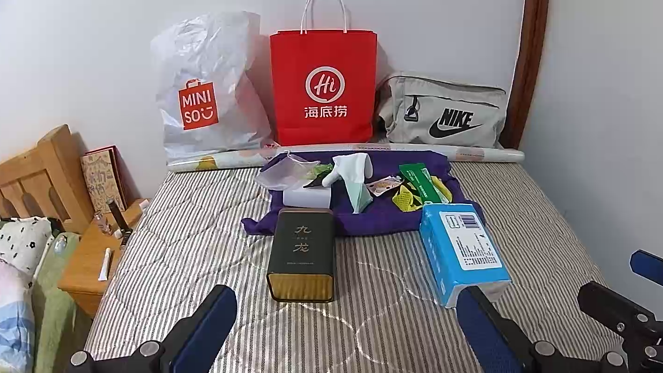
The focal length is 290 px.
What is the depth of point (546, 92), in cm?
64.7
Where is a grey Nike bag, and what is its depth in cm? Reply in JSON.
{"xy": [444, 113], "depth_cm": 62.5}
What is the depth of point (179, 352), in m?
0.066
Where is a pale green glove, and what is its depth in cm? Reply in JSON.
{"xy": [354, 178], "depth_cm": 48.3}
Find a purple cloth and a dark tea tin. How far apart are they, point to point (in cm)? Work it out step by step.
Purple cloth: at (389, 211), depth ≈ 44.9 cm
Dark tea tin: at (303, 252), depth ≈ 34.3 cm
Gap across the image ≈ 13.0 cm
Depth gap = 44.9 − 34.3 = 10.6 cm
Total distance = √(gap across the image² + depth gap²) = √(13.0² + 10.6²) = 16.8 cm
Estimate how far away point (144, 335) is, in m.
0.287
